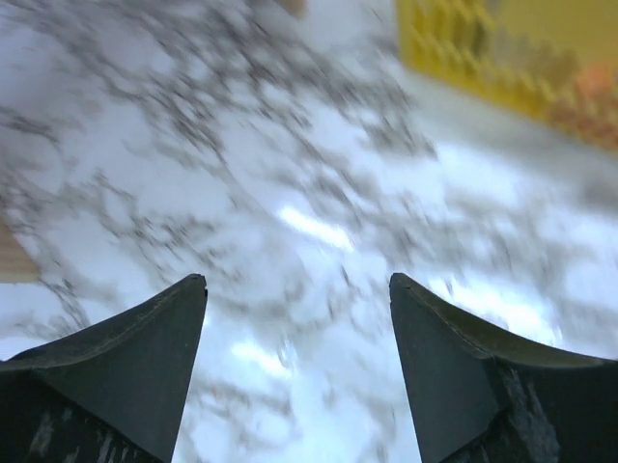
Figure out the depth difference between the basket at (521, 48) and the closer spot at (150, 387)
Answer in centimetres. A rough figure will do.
16 cm.
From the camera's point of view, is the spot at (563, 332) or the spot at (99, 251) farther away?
The spot at (99, 251).
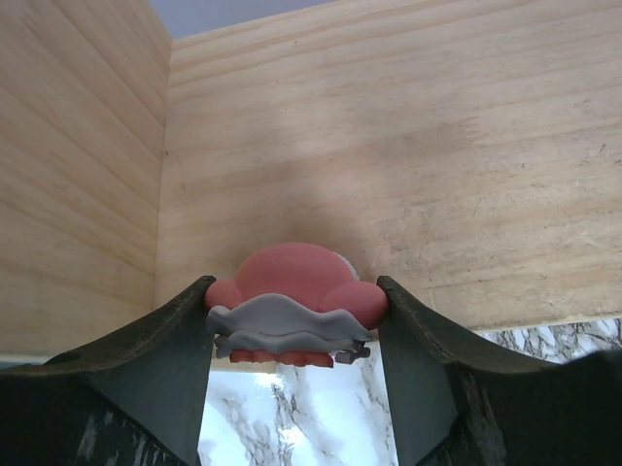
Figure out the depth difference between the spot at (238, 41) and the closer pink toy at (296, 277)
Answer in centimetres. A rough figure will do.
12 cm.
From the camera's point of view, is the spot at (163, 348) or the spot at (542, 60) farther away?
The spot at (542, 60).
